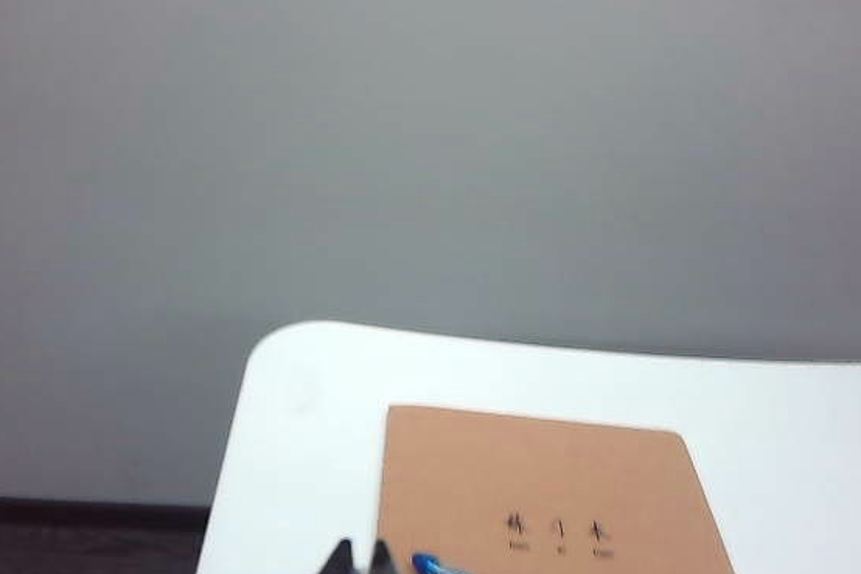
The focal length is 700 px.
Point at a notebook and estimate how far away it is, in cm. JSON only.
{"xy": [586, 520], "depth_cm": 36.9}
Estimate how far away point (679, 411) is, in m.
0.452
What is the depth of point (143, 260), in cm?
85.4
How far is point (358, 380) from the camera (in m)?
0.446
